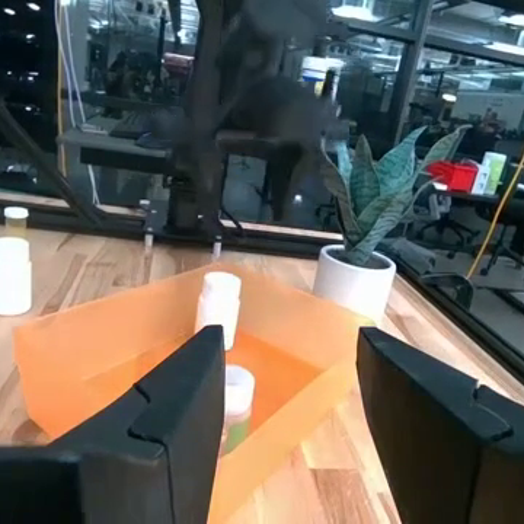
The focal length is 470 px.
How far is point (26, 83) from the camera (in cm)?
294.0
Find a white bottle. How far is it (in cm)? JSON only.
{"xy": [9, 249], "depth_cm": 44.6}
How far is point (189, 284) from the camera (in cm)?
47.0
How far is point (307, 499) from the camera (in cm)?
30.6
